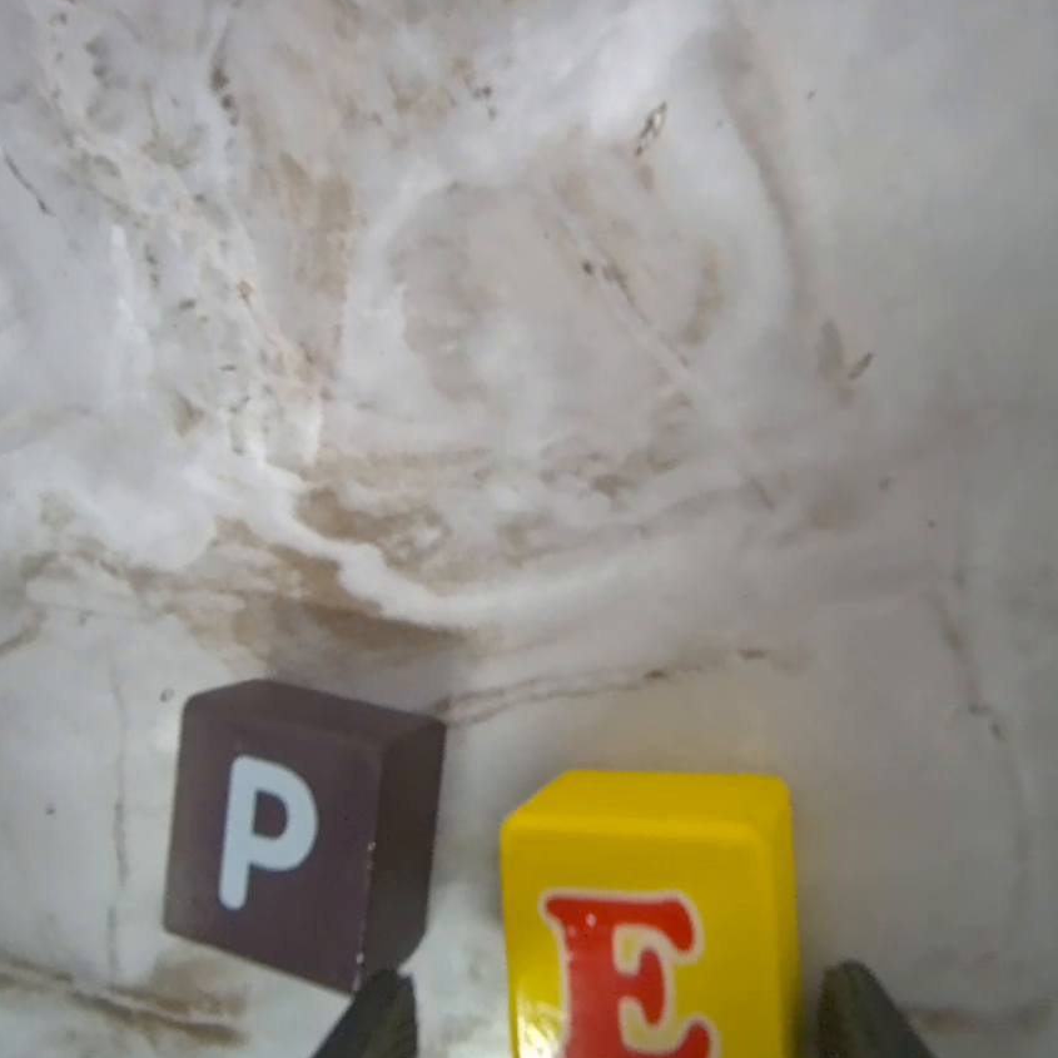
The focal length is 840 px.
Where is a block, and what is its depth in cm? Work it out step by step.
Pixel: (307, 771)
Edges: (172, 821), (432, 850)
Size in the image = sqrt((432 - 172)^2 + (850 - 821)^2) = 262 px
Real size: about 3.3 cm
Depth = focal length * real size / size in the image = 840 * 3.3 / 262 = 10.6 cm
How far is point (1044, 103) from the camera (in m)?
0.091
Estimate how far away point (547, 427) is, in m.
0.108
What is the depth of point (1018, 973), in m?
0.092
